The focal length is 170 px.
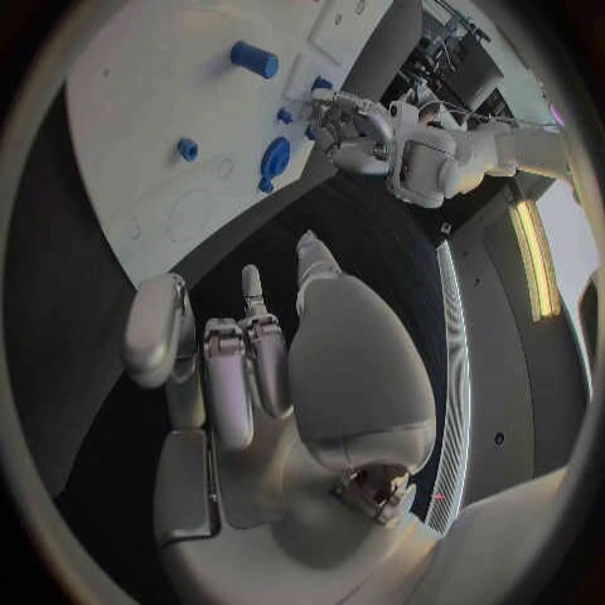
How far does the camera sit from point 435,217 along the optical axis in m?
2.010

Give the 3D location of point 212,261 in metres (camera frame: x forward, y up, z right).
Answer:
(0.291, 0.062, -0.161)

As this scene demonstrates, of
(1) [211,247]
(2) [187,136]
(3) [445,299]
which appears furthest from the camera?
(3) [445,299]

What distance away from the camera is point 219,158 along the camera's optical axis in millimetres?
149

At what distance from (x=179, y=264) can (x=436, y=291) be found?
2.219 m

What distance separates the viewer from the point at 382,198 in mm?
1760

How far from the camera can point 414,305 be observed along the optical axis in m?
1.248

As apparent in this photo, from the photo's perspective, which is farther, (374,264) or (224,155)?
(374,264)

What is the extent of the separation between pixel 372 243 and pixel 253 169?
1.291 m

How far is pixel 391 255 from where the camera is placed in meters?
1.358

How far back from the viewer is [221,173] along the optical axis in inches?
6.56

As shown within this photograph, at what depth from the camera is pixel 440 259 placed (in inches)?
76.08

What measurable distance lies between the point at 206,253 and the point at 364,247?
120.8 centimetres

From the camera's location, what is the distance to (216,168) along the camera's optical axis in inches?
6.08

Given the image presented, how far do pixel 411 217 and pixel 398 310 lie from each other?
1630 mm

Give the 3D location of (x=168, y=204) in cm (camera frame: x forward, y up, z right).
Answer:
(12.7, 7.7, -12.8)

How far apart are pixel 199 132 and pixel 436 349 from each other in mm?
1763

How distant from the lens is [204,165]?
13.8 centimetres

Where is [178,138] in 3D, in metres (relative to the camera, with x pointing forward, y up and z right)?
(0.085, 0.100, -0.090)

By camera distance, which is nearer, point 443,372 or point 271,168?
point 271,168

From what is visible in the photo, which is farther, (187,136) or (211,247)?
(211,247)

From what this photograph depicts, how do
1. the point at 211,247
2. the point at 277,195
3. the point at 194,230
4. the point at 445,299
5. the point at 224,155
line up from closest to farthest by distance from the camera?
the point at 224,155 → the point at 194,230 → the point at 211,247 → the point at 277,195 → the point at 445,299

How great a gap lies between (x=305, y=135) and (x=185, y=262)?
0.275 metres
